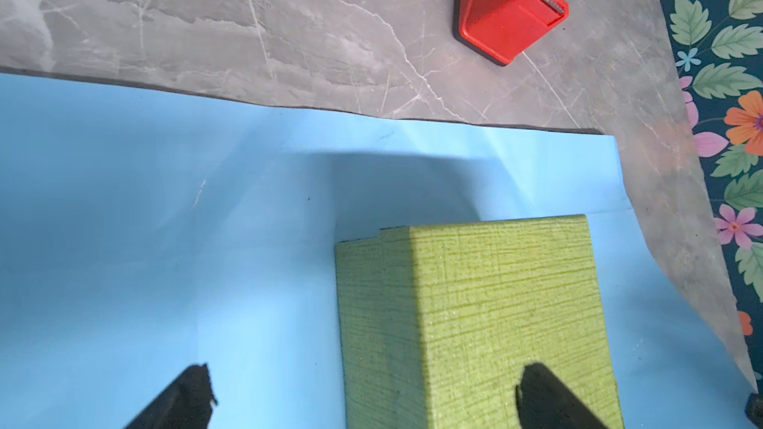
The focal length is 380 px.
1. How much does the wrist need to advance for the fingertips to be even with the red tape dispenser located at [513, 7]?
~23.1 cm
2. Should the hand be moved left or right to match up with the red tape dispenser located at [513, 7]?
right
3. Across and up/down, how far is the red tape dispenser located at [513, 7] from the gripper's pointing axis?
10.6 cm right, then 6.3 cm up
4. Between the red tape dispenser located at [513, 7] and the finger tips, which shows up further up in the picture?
the red tape dispenser located at [513, 7]
